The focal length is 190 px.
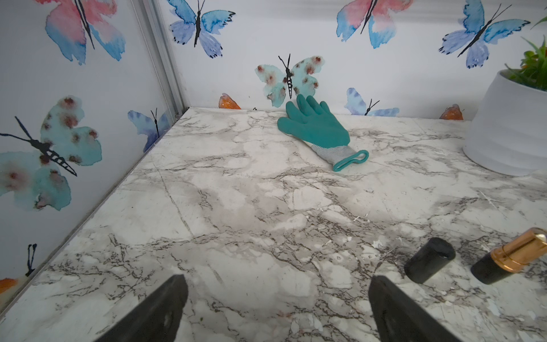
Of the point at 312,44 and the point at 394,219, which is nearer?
the point at 394,219

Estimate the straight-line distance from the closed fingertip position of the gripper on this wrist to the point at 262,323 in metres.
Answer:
0.09

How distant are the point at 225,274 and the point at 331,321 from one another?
102 millimetres

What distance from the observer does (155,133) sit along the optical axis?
0.43 meters

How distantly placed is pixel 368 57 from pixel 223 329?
485 mm

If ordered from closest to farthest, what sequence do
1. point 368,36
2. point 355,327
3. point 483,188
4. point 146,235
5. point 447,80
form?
point 355,327
point 146,235
point 483,188
point 368,36
point 447,80

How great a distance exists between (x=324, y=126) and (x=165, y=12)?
1.233ft

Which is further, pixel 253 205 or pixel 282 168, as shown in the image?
pixel 282 168

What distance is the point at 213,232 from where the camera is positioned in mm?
219

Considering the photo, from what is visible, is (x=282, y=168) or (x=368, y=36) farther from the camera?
(x=368, y=36)

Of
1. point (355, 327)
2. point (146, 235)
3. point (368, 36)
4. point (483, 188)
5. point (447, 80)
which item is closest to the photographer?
point (355, 327)

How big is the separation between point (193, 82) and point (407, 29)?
0.46m

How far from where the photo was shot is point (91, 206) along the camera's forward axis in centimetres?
30.2

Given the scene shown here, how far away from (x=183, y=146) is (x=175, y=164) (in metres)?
0.04

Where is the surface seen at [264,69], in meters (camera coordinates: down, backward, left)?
(-0.218, -0.427, 0.025)

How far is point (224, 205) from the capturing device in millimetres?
246

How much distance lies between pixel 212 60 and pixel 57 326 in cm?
44.3

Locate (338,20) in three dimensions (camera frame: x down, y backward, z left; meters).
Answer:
(-0.276, -0.367, -0.119)

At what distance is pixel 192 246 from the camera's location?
8.19 inches

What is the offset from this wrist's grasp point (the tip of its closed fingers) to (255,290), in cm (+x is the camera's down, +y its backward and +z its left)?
(5.1, -8.2, 2.0)

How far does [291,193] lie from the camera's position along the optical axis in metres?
0.26

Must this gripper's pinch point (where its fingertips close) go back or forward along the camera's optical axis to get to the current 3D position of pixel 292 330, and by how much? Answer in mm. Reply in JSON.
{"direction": "forward", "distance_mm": 62}

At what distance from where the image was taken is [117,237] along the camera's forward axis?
0.705 ft

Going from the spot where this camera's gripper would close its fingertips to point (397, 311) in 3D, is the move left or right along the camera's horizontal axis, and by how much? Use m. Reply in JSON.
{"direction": "right", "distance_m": 0.044}

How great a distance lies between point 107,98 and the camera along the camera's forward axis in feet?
1.06

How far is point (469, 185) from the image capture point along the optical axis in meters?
0.27

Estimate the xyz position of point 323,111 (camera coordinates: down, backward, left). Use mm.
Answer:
(-121, -397, -99)
